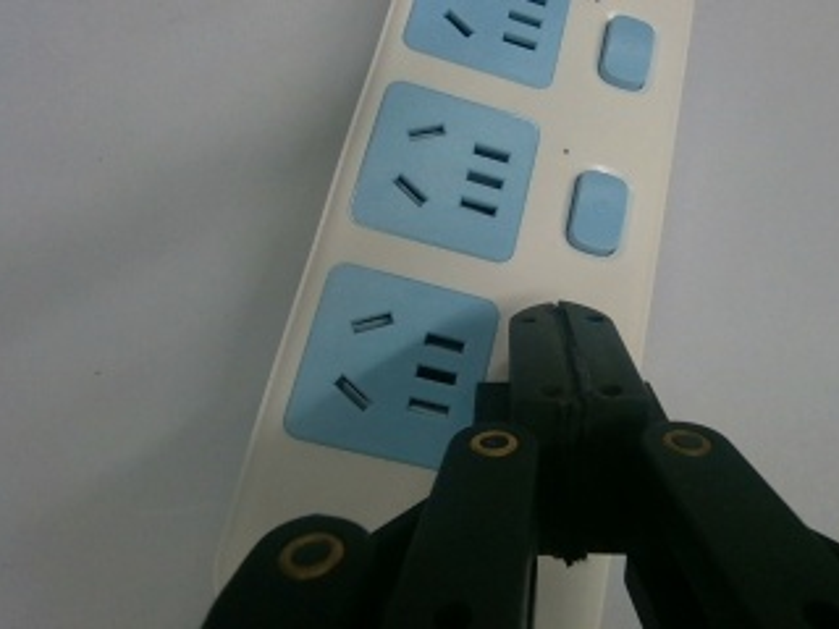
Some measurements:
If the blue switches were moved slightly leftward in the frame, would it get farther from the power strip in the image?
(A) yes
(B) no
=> (B) no
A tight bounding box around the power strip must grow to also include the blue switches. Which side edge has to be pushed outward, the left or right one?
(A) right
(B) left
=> (A) right
